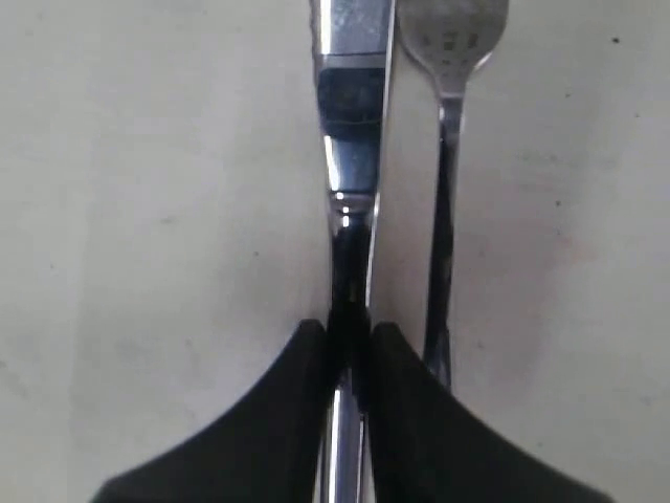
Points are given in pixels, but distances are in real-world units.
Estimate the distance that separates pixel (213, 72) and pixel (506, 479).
10.7 centimetres.
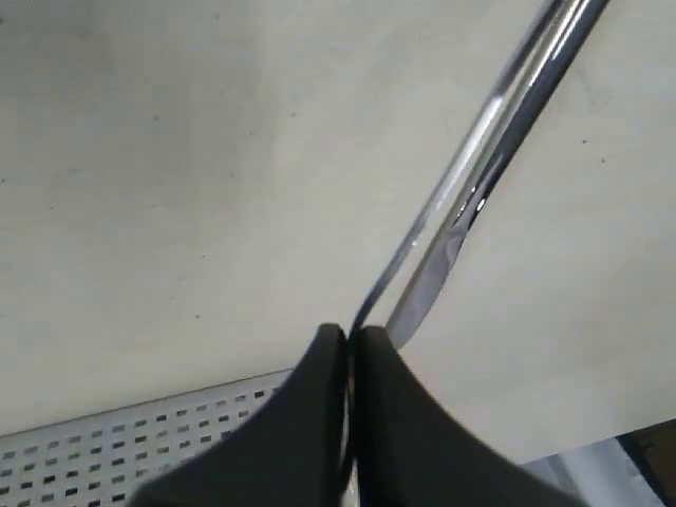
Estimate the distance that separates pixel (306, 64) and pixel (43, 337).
15.1 centimetres.
